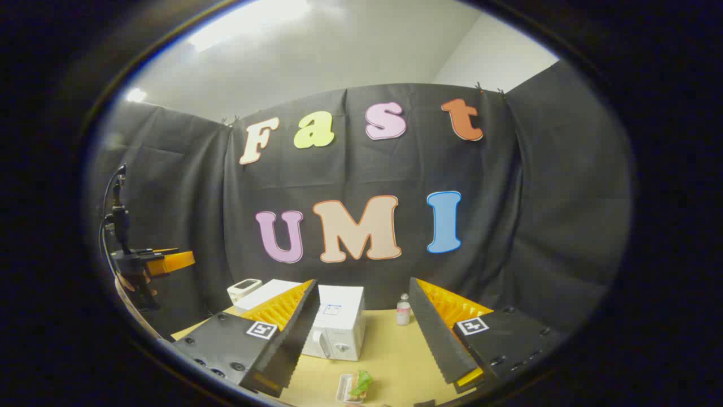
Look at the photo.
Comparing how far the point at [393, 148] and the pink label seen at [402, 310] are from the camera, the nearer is the pink label seen at [402, 310].
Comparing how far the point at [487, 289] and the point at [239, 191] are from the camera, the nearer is the point at [487, 289].
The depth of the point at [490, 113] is 63.8 cm.
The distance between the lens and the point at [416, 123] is 73.0 cm.
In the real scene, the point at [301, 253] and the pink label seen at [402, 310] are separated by 53.8 cm, point to point.
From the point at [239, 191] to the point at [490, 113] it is 145.6 cm.
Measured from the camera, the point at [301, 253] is 80.1 cm away.
